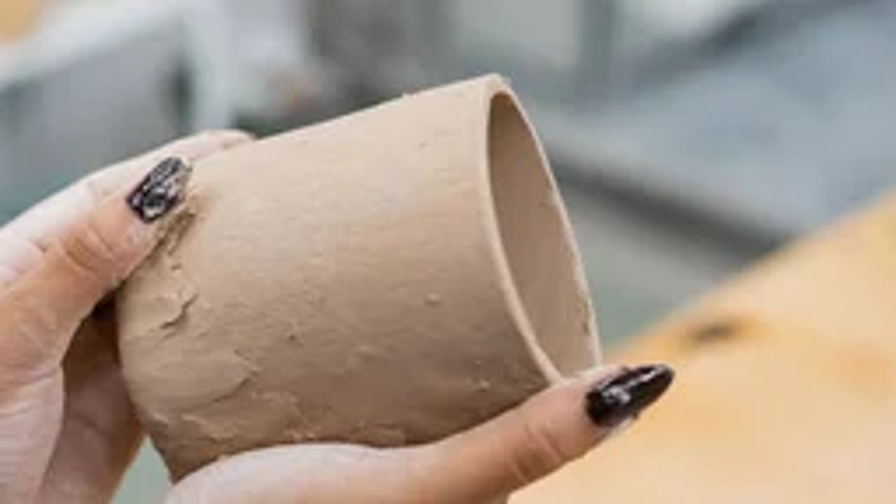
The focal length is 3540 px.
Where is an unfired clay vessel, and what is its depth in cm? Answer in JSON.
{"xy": [358, 285], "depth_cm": 73.0}
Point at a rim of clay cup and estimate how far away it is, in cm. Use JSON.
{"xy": [533, 239], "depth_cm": 77.8}
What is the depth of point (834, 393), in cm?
99.5
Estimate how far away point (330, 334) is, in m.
0.738
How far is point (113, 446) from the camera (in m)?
0.843
